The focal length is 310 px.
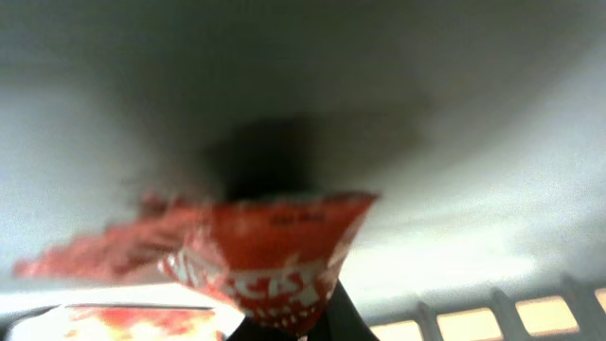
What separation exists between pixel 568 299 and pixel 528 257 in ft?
0.108

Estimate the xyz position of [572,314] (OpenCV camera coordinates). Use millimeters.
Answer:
(113, 60, 128)

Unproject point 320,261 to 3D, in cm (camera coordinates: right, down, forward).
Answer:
(0.3, 1.9, 6.3)

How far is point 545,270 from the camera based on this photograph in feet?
0.427

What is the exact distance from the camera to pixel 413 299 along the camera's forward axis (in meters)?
0.153

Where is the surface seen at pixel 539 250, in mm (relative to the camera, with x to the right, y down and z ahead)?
(88, 30, 114)

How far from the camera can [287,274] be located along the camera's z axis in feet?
0.200

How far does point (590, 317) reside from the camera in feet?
0.408

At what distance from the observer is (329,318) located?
6.1 centimetres

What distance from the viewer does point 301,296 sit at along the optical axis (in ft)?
0.202

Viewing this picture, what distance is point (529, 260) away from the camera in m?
0.123

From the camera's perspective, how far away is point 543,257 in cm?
12.1

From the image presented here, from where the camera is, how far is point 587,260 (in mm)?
120

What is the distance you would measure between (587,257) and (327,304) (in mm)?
118
